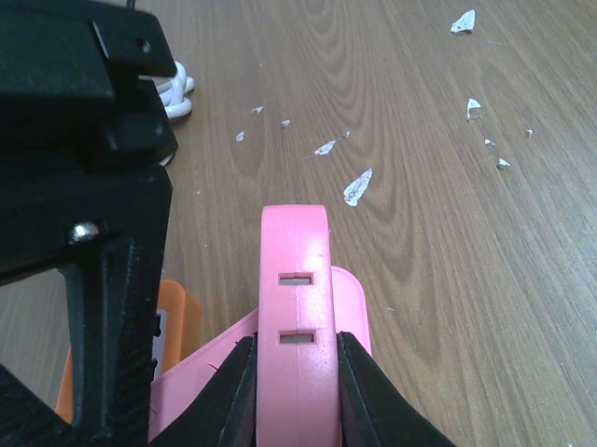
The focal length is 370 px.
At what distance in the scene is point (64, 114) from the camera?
6.7cm

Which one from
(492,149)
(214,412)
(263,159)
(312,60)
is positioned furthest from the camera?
(312,60)

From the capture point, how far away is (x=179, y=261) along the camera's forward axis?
214 mm

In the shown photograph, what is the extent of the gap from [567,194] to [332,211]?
0.104 m

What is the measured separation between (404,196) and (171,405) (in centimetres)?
13.4

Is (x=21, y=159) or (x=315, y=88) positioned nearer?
(x=21, y=159)

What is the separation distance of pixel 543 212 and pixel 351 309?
9.8cm

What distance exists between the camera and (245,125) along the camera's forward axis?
0.242 metres

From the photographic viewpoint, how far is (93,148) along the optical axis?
7.8cm

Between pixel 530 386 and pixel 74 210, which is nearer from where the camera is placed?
pixel 74 210

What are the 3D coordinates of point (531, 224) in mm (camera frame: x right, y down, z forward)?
(100, -1, 154)

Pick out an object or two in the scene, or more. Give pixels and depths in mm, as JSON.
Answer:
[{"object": "pink plug", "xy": [295, 279], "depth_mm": 83}]

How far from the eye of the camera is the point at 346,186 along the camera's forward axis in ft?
0.638

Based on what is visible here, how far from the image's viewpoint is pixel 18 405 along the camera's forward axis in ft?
0.237

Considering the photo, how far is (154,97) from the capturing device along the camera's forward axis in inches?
3.39

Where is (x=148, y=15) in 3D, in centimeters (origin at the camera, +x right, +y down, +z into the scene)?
(-3.2, -4.6, 7.8)

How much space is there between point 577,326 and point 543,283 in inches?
0.73

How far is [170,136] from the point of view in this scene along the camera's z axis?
0.088 m
